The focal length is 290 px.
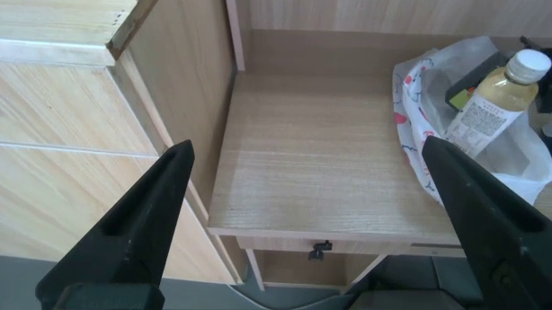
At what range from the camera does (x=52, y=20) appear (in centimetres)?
24.1

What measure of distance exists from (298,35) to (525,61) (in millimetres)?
419

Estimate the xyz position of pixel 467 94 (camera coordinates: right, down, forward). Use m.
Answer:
(0.285, -0.090, 0.449)

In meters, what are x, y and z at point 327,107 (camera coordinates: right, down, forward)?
(0.090, -0.083, 0.533)

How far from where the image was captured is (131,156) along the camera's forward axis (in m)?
0.348

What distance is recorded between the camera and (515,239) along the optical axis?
78mm

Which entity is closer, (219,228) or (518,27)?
(219,228)

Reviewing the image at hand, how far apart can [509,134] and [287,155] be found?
342mm

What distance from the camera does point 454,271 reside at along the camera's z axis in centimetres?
102.5

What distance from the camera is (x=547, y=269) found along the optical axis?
0.070 meters

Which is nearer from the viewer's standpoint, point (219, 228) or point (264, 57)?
point (219, 228)

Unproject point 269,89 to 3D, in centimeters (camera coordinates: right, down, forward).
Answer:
(-1.4, -12.0, 55.8)

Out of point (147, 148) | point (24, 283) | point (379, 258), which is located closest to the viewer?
point (147, 148)

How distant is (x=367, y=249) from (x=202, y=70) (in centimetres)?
38.4

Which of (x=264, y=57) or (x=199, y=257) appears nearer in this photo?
(x=264, y=57)

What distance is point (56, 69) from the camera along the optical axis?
24.5 cm

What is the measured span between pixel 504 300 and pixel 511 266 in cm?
1.1

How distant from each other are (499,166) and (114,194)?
0.580m

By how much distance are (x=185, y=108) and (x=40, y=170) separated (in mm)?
216

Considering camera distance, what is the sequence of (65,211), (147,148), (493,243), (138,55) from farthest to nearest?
(65,211) > (147,148) > (138,55) > (493,243)

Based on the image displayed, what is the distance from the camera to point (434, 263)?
3.422ft

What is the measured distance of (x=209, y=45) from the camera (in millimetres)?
447

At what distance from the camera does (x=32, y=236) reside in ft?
2.312
